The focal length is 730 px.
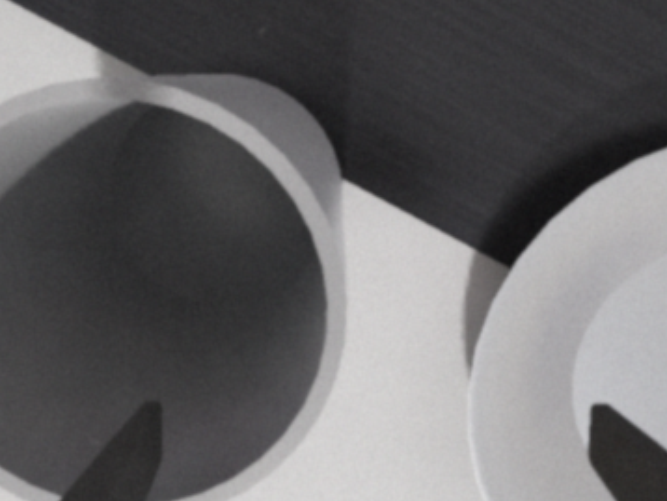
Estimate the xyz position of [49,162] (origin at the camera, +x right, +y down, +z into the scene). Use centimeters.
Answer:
(-6.1, -1.9, 15.6)

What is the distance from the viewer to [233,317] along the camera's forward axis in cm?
20.9

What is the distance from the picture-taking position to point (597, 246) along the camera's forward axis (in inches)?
8.17

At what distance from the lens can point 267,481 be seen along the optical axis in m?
0.24

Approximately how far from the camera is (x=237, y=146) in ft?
0.69

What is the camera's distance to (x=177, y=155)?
0.690 ft

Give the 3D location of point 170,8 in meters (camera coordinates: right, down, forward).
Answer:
(-0.047, -0.070, 0.204)

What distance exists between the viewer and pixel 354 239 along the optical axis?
22.3 cm

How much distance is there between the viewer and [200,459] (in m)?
0.13

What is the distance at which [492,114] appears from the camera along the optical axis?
0.21 metres

